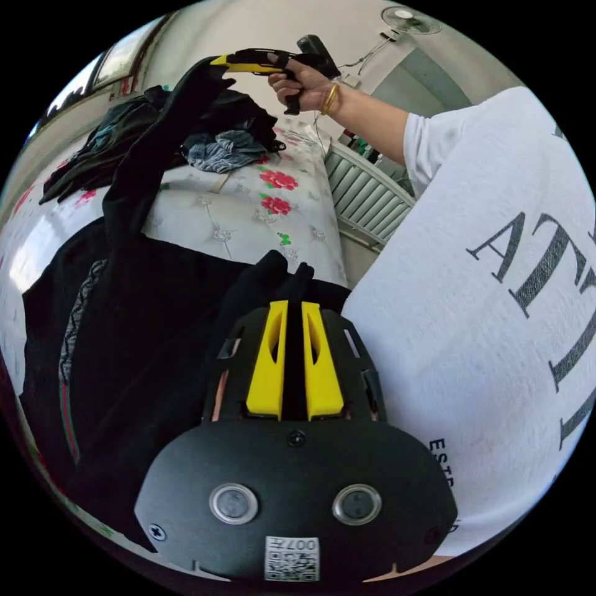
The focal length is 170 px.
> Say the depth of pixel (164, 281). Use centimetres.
Its depth is about 26.3 cm.
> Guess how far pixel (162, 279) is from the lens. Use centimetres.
Its depth is about 26.2 cm.
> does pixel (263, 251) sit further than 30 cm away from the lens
yes
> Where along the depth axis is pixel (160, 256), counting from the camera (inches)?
Maybe 10.9 in.
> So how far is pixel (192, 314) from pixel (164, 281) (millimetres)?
90 mm or so.
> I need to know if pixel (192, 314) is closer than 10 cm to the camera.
no
